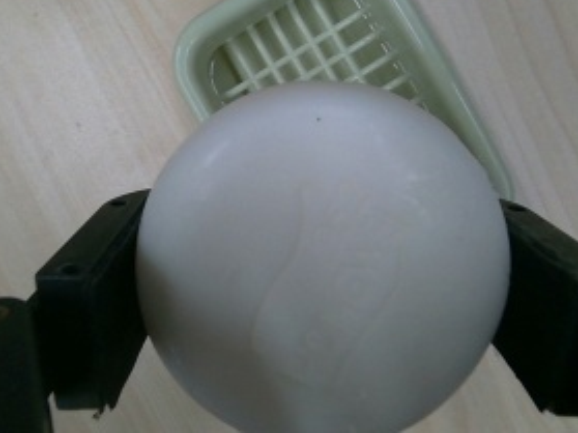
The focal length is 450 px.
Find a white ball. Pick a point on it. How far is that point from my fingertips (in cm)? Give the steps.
Where the fingertips would meet: pixel (300, 210), depth ≈ 11.2 cm
White ball: pixel (324, 243), depth ≈ 6.8 cm
Ahead = object depth − fingertip depth = 6.8 − 11.2 = -4.4 cm
Right of the fingertips ≈ 0.0 cm
Down from the fingertips ≈ 0.2 cm
Distance = √(ahead² + right² + down²) = √((-4.4)² + 0.0² + 0.2²) = 4.4 cm
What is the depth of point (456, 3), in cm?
18.0
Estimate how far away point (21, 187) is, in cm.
20.2
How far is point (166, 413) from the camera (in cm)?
20.9
